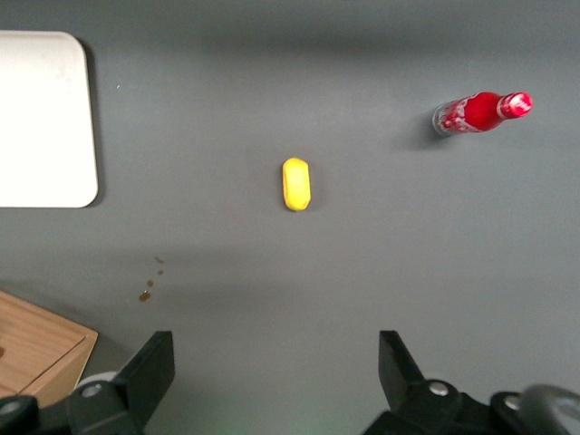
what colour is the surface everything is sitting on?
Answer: it's grey.
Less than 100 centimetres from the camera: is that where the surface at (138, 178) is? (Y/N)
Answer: Y
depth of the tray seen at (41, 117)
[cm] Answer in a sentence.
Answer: The tray seen at (41, 117) lies at roughly 54.7 centimetres from the camera.
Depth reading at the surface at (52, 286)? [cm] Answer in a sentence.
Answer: The surface at (52, 286) sits 59.9 centimetres from the camera.
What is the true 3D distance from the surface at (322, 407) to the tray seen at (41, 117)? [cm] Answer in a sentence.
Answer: The surface at (322, 407) and the tray seen at (41, 117) are 69.3 centimetres apart.
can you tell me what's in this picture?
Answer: a grey surface seen from above with a red bottle, a small yellow object, a pale flat panel, part of a wooden box, some brown spots and black gripper parts at the bottom.
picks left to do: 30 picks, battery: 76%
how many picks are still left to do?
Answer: 30 picks
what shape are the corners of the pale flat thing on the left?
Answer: rounded
